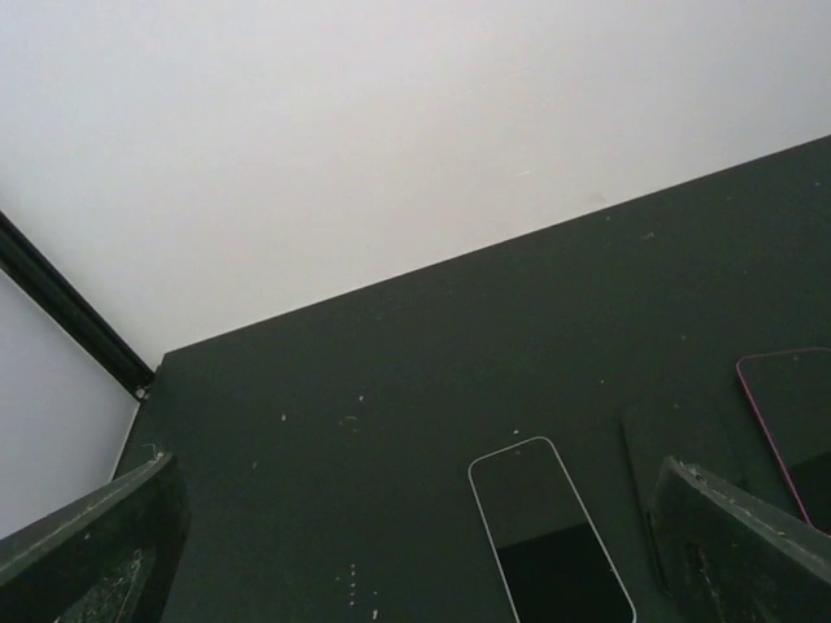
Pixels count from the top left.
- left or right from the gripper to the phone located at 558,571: right
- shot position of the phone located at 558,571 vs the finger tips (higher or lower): lower
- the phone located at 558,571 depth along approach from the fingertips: 16.0 centimetres
